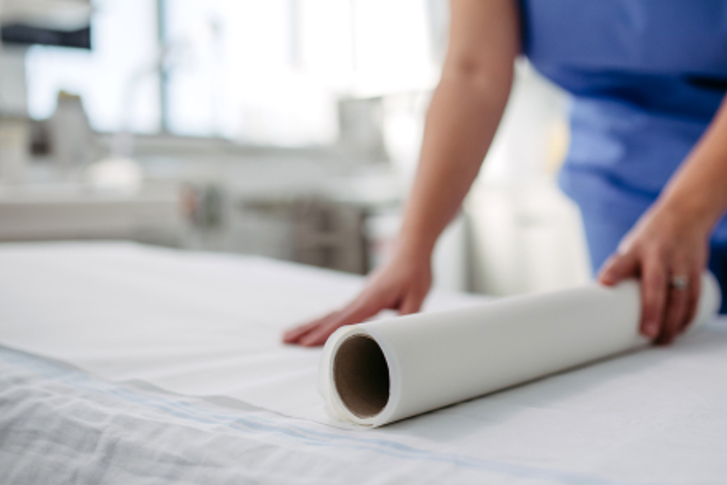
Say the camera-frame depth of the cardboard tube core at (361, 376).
85.6 cm
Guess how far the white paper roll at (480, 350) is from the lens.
86.8 cm
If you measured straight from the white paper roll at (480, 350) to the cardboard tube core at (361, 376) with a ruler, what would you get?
10.4 cm
